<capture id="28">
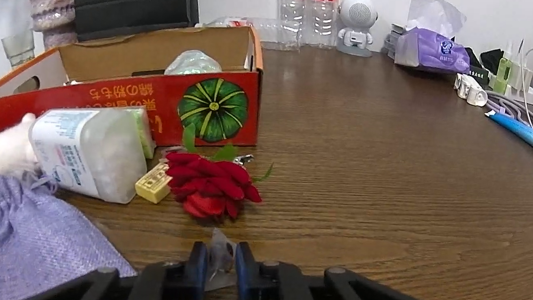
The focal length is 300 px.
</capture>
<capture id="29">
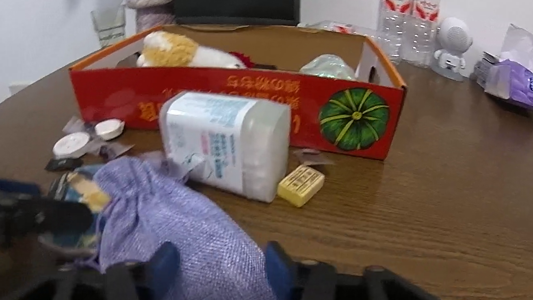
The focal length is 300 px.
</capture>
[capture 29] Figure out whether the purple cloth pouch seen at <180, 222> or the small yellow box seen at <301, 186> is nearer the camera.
the purple cloth pouch

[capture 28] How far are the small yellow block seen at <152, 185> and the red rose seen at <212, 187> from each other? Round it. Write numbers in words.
six centimetres

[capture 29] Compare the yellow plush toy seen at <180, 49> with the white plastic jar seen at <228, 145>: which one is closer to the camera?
the white plastic jar

